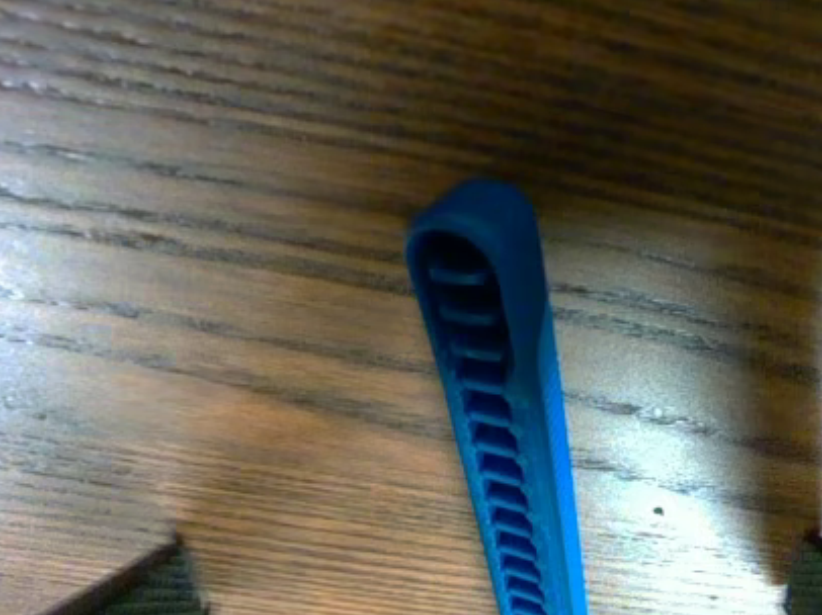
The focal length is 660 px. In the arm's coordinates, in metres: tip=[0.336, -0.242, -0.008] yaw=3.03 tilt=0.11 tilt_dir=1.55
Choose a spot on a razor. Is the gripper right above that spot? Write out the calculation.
Razor: pixel (511, 482)
Going straight down, the gripper lands at: (497, 575)
Gap right in the picture ≈ 0.001 m
Gap up in the picture ≈ 0.027 m
Picture right, in the arm's axes = (cos(yaw), sin(yaw)) = (cos(3.03), sin(3.03)) = (-0.994, 0.111)
Picture up, in the arm's axes = (-sin(yaw), cos(yaw)) = (-0.111, -0.994)
Move = gap right · picture right + gap up · picture up = 0.001 · (-0.994, 0.111) + 0.027 · (-0.111, -0.994) = (-0.004, -0.027) m
Goal = tip + move = (0.336, -0.242) + (-0.004, -0.027) = (0.332, -0.269) m
Distance to move = √((-0.004)² + (-0.027)²) = 0.027 m
Lined up (within 0.02 m)? 0.027 ≥ 0.02, so no
